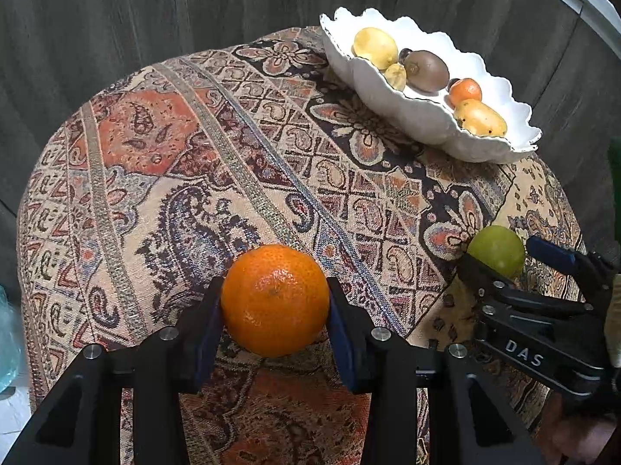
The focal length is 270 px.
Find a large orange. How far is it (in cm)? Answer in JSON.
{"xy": [276, 297], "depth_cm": 8.9}
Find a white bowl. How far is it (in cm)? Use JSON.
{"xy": [425, 118], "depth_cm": 16.6}
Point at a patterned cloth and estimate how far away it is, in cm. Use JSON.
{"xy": [206, 157], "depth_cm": 19.5}
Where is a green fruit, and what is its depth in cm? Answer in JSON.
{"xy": [497, 247], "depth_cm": 12.8}
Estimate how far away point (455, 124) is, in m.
0.151
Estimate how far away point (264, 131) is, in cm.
21.6
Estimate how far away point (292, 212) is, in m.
0.176
